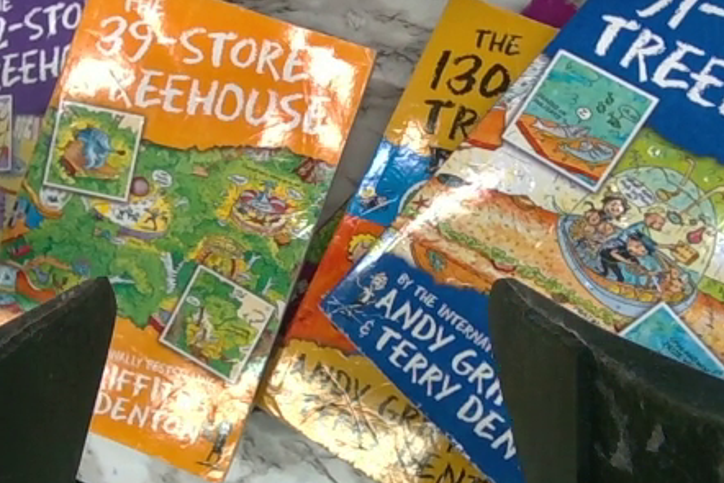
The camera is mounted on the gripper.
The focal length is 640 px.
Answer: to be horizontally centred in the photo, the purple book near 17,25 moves right.
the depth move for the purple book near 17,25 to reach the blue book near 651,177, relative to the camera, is closer
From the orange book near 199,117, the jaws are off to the right as seen in the photo.
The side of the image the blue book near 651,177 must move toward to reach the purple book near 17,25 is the left.
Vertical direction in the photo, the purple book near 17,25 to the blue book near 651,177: down.
